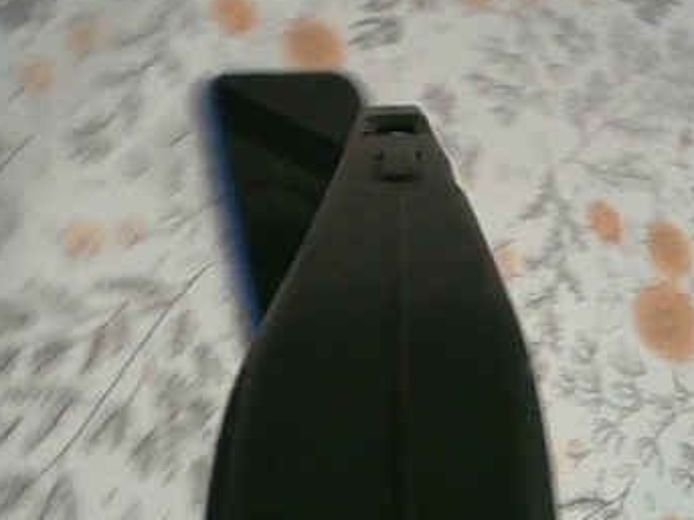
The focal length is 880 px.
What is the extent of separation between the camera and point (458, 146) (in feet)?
1.332

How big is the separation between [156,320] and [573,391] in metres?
0.182

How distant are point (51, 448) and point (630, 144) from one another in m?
0.318

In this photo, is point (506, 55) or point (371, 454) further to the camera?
point (506, 55)

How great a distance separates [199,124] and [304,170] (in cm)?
4.7

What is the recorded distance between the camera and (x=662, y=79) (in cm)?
48.4

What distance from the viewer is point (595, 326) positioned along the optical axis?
40.1cm

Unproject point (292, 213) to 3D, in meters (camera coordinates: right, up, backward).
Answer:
(-0.021, 0.019, -0.350)

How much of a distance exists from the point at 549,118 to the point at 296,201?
156mm

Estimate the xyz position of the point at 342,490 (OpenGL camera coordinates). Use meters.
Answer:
(0.000, -0.015, -0.057)

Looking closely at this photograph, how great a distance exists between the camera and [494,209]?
1.317 ft

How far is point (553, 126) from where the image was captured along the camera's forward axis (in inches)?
17.14

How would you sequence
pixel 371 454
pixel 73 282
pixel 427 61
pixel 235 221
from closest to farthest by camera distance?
1. pixel 371 454
2. pixel 73 282
3. pixel 235 221
4. pixel 427 61

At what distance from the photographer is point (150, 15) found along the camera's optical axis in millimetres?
365

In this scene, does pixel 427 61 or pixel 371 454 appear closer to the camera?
pixel 371 454

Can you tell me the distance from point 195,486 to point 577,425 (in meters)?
0.167

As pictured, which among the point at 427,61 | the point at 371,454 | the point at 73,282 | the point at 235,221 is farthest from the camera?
the point at 427,61

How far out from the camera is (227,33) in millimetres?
377

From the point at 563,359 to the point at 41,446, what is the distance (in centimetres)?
21.8

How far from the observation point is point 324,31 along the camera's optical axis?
0.400 metres

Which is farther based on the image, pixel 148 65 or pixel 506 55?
pixel 506 55

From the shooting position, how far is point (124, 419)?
0.998 feet

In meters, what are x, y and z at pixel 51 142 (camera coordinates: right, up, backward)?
(-0.110, 0.044, -0.328)
